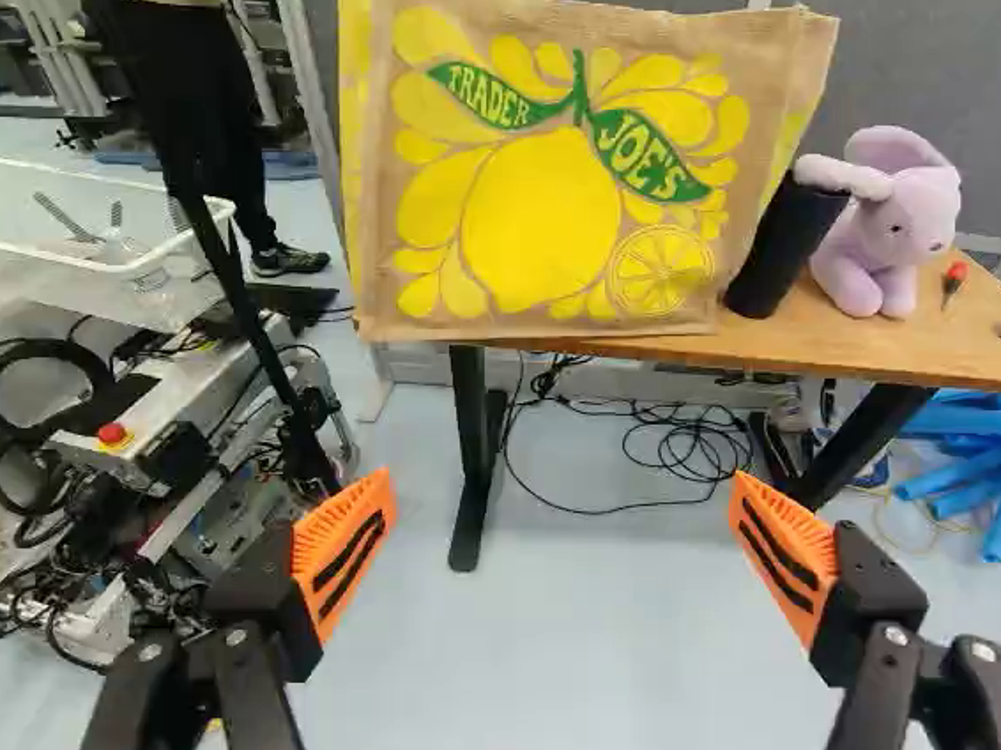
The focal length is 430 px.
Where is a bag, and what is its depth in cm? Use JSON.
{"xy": [563, 176], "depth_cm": 44.9}
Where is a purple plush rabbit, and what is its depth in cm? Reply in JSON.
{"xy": [897, 229], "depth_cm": 54.3}
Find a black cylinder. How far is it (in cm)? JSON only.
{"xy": [789, 246], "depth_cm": 51.2}
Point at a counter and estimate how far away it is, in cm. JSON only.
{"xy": [968, 354], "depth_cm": 57.0}
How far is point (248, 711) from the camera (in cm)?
9.0
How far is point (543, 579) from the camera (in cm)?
96.1
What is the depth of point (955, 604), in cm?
99.7
